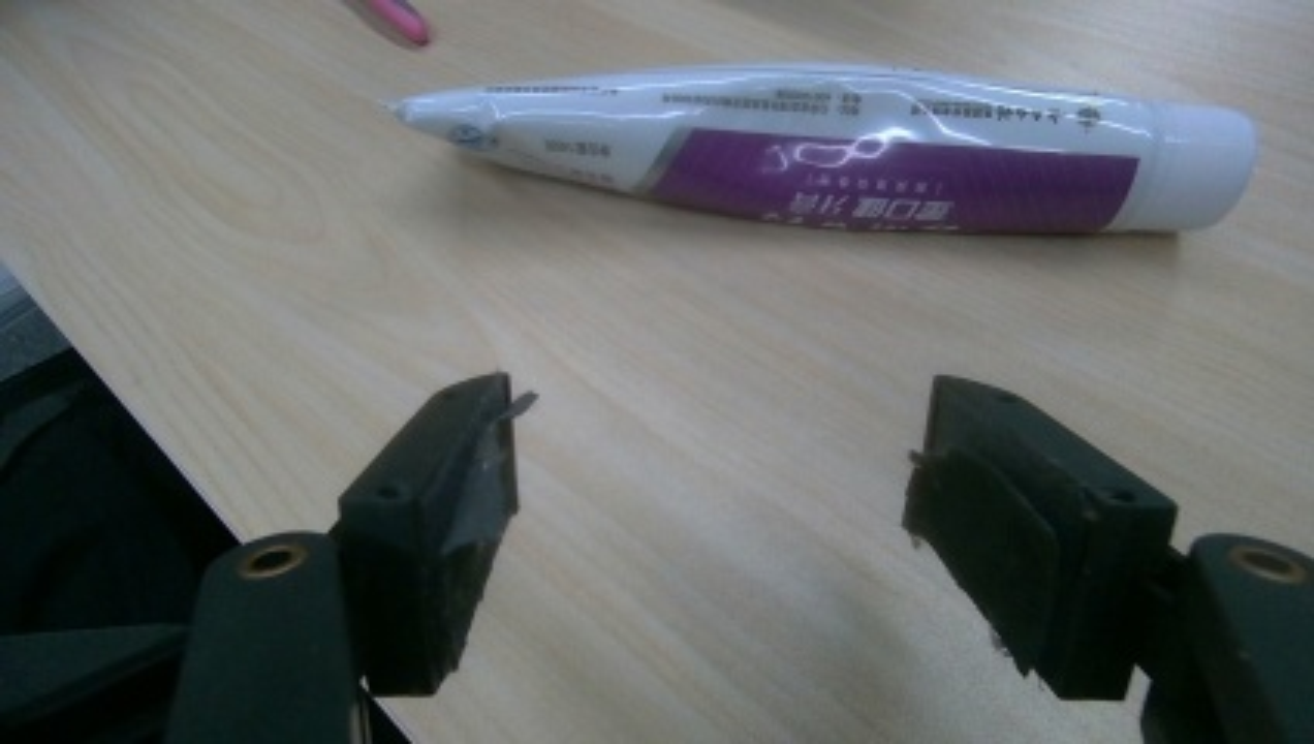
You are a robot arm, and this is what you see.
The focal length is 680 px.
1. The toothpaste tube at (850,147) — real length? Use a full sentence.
The estimate for the length of the toothpaste tube at (850,147) is 18.2 cm.
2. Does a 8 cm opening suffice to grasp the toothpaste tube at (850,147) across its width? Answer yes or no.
yes
